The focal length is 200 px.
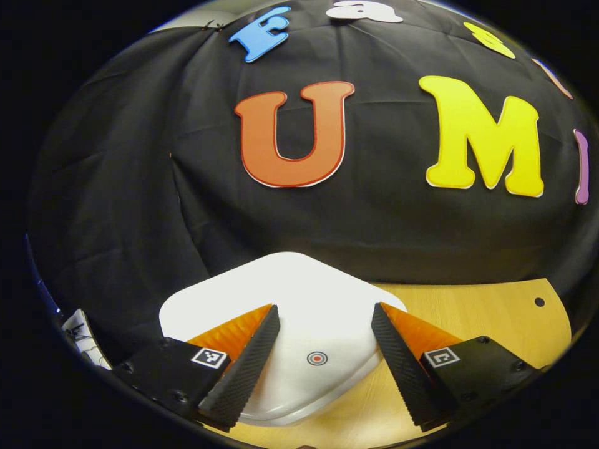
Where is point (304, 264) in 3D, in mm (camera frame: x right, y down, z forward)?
(5, 54, 231)

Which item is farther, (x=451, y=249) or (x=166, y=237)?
(x=166, y=237)

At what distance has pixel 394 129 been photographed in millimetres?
331

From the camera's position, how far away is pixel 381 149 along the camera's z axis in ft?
1.180

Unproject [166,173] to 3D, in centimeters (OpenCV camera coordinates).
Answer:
(-42.4, -17.9, 50.8)

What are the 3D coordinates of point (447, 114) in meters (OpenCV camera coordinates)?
(0.284, -0.261, 0.259)

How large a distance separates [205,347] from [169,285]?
2.061 feet

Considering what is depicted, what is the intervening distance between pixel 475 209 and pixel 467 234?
0.226ft

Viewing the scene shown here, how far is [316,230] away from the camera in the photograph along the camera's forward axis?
0.490m

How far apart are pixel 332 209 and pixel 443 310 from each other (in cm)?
41.6

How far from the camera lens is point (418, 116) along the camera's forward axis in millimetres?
294

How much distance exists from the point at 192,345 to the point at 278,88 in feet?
1.808

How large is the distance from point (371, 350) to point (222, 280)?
0.588 ft

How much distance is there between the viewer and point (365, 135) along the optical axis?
0.363 m

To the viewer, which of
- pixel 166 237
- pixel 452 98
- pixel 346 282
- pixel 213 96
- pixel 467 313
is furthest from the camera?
pixel 166 237

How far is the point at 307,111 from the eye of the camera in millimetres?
388

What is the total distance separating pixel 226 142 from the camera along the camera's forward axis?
47.5 cm

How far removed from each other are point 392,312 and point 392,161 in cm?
34.9

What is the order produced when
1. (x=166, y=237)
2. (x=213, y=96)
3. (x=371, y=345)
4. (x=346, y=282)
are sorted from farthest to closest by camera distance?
(x=166, y=237) → (x=213, y=96) → (x=346, y=282) → (x=371, y=345)

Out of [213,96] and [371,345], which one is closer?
[371,345]

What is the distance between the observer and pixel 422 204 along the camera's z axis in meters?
0.362

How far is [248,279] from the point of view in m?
0.215
